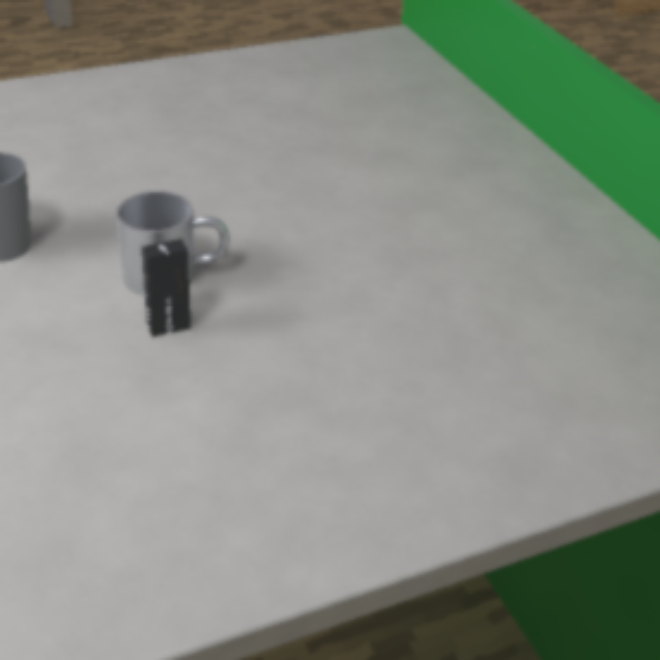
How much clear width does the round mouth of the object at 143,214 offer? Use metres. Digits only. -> 0.068
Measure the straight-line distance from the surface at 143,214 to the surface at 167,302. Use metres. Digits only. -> 0.129
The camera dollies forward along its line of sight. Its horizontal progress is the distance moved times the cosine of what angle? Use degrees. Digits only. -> 39
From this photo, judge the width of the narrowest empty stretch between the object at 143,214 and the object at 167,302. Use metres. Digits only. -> 0.038
